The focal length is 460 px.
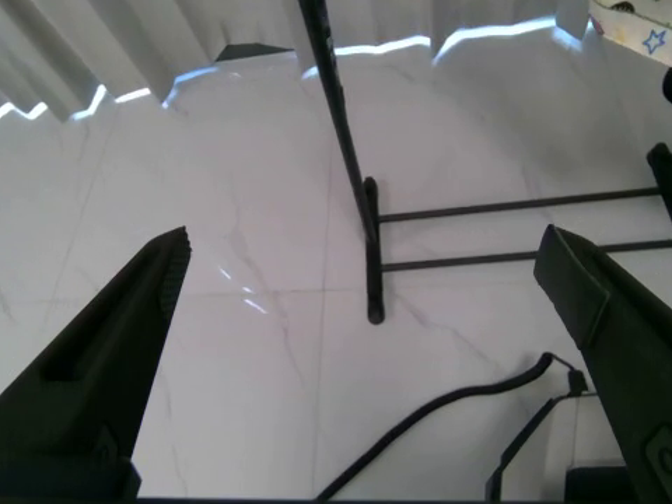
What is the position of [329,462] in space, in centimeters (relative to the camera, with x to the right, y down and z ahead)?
(-1.2, 44.3, 94.6)

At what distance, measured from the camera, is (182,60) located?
1.572m

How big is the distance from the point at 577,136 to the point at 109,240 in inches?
52.40

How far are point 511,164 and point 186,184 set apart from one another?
3.033ft

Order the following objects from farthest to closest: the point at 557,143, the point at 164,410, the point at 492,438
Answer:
the point at 557,143 > the point at 164,410 > the point at 492,438

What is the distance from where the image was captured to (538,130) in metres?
1.238

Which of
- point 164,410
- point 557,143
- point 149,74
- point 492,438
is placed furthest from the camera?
point 149,74

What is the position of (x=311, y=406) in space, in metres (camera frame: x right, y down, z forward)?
(-0.053, 0.344, 1.003)

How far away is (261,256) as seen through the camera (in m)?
1.198

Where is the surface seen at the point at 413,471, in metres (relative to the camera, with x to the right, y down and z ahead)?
(0.159, 0.445, 0.916)

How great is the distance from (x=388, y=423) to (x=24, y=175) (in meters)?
1.419

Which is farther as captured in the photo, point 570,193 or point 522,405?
point 570,193

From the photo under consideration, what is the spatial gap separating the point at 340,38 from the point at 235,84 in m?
0.379

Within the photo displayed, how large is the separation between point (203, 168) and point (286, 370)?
0.683m

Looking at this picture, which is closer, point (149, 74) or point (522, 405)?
point (522, 405)

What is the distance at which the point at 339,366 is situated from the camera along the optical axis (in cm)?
103.3

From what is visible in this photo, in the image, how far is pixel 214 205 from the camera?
1306 mm

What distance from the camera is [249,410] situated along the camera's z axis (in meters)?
1.019

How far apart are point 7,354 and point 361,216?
40.04 inches

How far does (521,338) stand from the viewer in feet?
3.263

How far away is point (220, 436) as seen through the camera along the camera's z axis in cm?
100.4

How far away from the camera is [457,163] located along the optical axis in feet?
4.055

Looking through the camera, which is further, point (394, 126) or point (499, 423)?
point (394, 126)
